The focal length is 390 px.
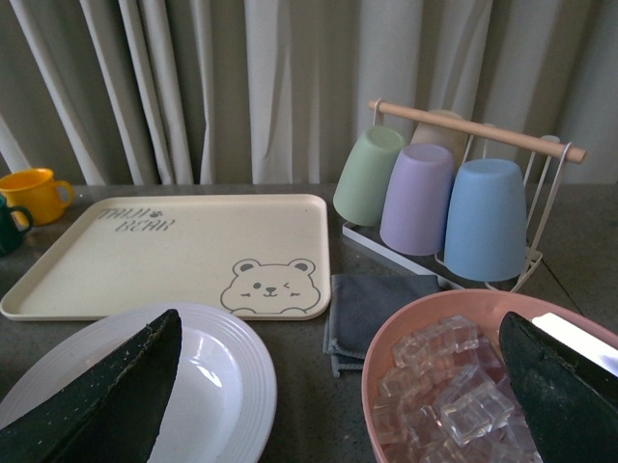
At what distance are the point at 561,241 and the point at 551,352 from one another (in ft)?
1.773

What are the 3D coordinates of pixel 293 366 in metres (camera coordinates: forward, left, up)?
(0.365, 0.015, -0.124)

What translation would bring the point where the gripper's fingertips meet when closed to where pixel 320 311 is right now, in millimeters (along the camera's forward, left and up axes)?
(314, -4, -58)

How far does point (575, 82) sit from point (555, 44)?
0.297ft

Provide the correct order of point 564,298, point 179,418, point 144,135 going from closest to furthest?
point 179,418, point 564,298, point 144,135

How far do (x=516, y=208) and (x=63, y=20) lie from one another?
2.166 feet

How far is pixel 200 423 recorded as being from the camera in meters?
0.312

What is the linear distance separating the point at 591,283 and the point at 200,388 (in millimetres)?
459

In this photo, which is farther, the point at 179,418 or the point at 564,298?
the point at 564,298

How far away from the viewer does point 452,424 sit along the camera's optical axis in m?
0.249

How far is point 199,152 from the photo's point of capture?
677 millimetres

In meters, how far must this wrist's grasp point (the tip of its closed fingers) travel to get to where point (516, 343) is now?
0.043

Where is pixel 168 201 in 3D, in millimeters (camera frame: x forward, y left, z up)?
(638, 234, 58)

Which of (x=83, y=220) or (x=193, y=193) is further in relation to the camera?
(x=193, y=193)

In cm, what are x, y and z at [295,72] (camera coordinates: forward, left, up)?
(57.4, 2.0, 24.5)

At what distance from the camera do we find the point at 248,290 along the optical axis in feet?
1.484

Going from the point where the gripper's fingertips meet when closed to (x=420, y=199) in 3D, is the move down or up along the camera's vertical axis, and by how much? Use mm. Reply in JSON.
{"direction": "up", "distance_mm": 60}

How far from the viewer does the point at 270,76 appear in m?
0.565

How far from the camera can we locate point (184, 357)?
1.195 ft

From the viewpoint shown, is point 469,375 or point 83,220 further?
point 83,220

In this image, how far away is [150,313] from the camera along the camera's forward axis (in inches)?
15.31

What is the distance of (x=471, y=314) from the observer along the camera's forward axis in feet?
1.015

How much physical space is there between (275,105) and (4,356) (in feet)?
1.518

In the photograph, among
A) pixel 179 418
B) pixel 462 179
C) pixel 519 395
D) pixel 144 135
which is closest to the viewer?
pixel 519 395

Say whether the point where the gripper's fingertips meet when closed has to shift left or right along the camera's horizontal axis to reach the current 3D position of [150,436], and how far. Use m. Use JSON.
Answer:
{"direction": "left", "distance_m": 0.043}

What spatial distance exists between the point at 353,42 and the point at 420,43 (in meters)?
0.098

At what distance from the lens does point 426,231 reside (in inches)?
15.84
